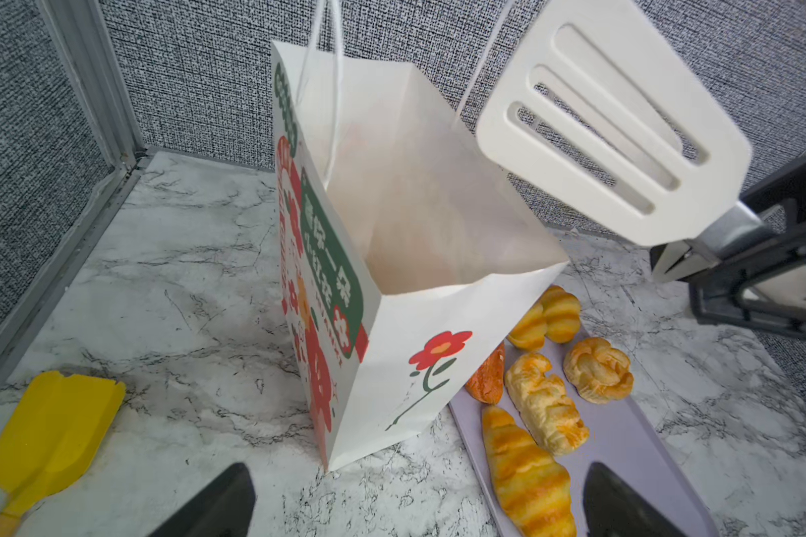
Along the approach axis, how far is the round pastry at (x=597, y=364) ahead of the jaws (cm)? about 28.6 cm
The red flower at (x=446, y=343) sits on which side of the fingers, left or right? right
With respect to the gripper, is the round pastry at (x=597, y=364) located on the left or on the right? right
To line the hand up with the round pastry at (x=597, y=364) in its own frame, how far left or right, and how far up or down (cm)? 24.0 cm right, 18.9 cm down
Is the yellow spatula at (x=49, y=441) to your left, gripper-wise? yes
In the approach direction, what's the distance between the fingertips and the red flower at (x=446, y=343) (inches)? about 3.8 in
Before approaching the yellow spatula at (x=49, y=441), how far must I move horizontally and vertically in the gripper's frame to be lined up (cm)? 29.5 cm left, 13.8 cm down
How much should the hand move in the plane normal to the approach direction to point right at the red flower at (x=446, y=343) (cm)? 2.0 cm right, 2.3 cm down
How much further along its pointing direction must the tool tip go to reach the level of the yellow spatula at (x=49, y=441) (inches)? about 5.3 in
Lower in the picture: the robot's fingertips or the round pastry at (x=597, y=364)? the robot's fingertips
